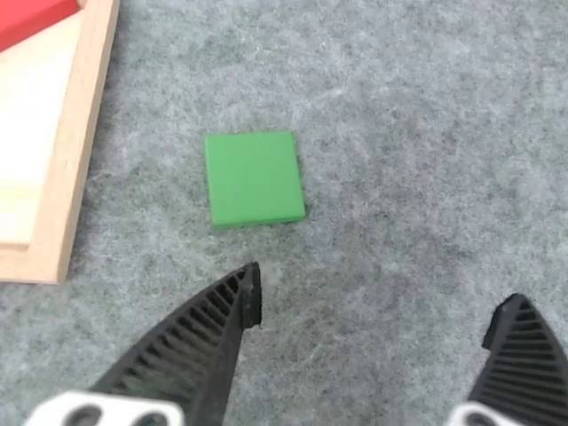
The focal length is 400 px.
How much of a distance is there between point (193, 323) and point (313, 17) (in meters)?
0.155

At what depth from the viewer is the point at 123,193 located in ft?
0.509

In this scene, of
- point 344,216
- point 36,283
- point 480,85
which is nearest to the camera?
point 36,283

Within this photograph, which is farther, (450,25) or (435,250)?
(450,25)

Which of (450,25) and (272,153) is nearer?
(272,153)

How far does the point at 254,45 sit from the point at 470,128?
10.7 centimetres

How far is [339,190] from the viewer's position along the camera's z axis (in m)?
0.171

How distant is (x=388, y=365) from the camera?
0.155m

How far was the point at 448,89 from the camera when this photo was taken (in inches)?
7.58

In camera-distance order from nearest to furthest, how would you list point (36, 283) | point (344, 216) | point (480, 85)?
point (36, 283) < point (344, 216) < point (480, 85)

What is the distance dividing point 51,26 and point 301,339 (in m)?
0.161

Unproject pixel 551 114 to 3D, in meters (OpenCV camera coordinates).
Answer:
(0.134, -0.046, 0.199)

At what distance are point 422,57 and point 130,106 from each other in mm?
136

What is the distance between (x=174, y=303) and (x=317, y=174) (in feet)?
0.253

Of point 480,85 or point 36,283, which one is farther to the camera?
point 480,85

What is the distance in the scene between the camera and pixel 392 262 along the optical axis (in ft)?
0.543

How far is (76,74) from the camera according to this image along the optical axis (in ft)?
0.501

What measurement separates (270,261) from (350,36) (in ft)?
0.372

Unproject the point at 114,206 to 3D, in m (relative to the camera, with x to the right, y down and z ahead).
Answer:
(-0.063, -0.001, 0.153)

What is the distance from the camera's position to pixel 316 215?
16.6 centimetres

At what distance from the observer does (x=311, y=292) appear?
0.515 ft

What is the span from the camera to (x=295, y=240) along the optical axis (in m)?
0.161

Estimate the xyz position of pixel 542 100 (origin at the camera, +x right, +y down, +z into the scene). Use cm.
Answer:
(13.0, -5.3, 20.0)
